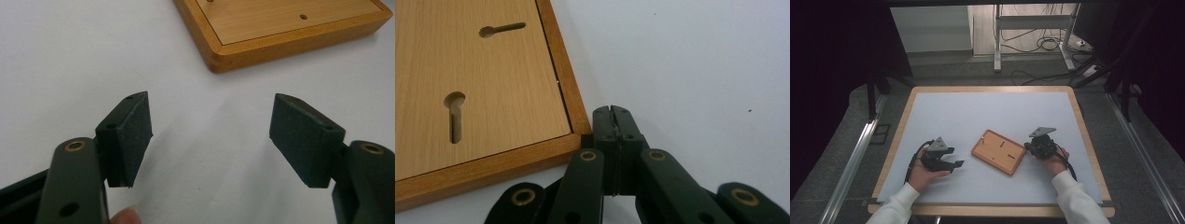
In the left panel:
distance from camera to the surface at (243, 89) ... 14.8 cm
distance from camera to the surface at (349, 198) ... 6.2 cm
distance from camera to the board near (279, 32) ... 15.0 cm
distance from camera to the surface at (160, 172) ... 11.4 cm
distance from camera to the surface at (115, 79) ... 14.3 cm
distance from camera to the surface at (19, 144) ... 11.5 cm
